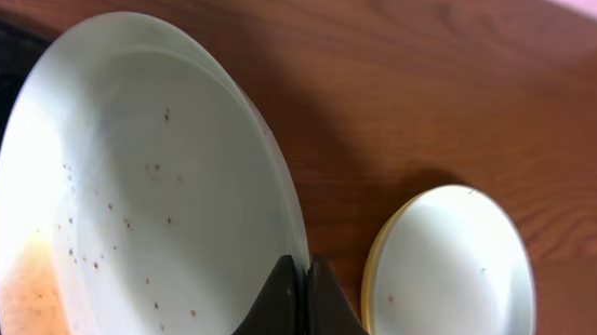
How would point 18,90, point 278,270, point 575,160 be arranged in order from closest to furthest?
point 278,270 < point 18,90 < point 575,160

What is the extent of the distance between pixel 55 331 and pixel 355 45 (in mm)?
297

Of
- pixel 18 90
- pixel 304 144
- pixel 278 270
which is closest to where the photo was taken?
pixel 278 270

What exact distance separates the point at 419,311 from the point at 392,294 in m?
0.031

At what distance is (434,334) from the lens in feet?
0.959

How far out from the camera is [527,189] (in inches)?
15.51

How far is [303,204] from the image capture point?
0.892 ft

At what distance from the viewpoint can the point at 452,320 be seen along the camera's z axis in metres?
0.302

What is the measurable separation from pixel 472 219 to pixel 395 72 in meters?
0.155

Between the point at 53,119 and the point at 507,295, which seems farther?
the point at 507,295

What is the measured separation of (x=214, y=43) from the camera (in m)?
0.263

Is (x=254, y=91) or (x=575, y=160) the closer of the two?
(x=254, y=91)

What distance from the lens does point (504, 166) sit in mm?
384

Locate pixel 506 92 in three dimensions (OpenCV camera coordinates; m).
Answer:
(0.247, -0.089, 0.412)

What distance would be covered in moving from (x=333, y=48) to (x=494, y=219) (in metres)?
0.217

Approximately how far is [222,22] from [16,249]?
20.1 centimetres

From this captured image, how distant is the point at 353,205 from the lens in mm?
291

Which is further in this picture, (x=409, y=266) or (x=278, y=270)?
(x=409, y=266)

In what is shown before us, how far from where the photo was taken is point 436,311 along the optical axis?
296 mm

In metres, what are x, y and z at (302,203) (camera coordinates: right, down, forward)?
(0.003, 0.028, 0.272)

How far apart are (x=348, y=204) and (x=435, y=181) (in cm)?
10.2

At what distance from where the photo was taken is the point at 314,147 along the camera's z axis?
0.936ft

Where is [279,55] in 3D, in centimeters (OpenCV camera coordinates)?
(-1.6, -9.2, 28.6)
